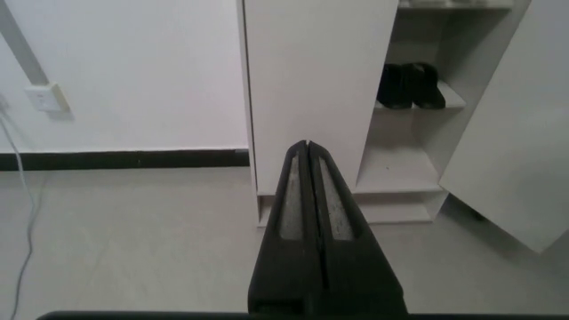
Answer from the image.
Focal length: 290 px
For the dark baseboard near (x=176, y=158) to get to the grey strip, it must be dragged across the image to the left.
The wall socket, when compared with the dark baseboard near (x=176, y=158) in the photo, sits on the left.
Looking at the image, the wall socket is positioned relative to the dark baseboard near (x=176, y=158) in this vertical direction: up.
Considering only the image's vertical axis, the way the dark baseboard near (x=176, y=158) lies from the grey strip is down.
